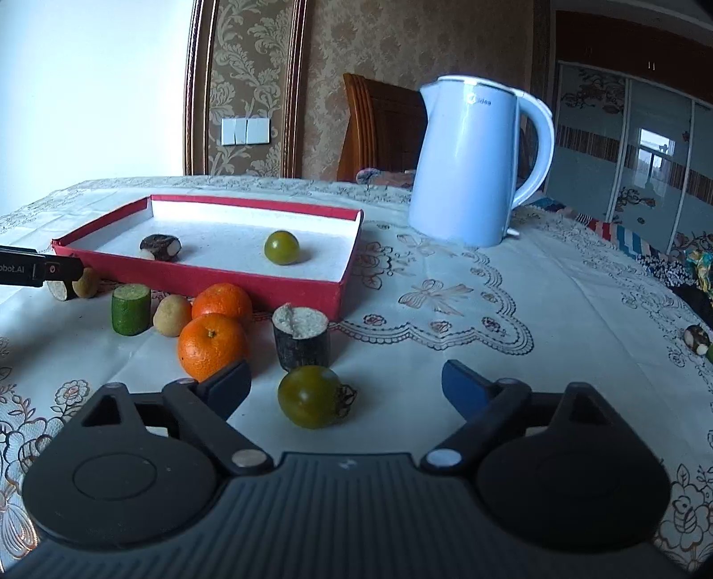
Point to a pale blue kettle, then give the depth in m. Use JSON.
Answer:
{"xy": [473, 165], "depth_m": 0.399}

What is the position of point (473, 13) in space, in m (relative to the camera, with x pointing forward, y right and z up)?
(1.450, 0.797, 1.677)

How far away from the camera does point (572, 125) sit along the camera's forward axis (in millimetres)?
2632

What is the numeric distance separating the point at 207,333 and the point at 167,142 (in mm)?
987

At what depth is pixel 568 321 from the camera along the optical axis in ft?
0.895

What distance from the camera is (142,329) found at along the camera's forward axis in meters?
0.212

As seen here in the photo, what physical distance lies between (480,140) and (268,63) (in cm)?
90.8

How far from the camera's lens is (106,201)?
51.9 cm

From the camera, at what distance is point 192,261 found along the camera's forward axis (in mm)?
315

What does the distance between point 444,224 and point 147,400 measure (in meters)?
0.421

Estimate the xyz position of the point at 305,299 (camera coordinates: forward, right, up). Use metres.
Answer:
(0.240, -0.029, -0.013)

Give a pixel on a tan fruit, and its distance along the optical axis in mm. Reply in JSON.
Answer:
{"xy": [172, 315], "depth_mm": 205}

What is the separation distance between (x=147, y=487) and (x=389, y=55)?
1649 mm

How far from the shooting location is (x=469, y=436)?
2.46 inches

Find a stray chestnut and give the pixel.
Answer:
[698, 339]

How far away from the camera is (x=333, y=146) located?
1310 millimetres

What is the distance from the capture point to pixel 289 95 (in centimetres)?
104.5

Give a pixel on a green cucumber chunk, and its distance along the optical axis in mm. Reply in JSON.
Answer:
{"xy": [130, 310], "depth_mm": 202}

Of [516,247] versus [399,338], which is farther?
[516,247]

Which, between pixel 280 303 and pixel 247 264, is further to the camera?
pixel 247 264

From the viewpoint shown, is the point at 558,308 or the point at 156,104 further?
the point at 156,104
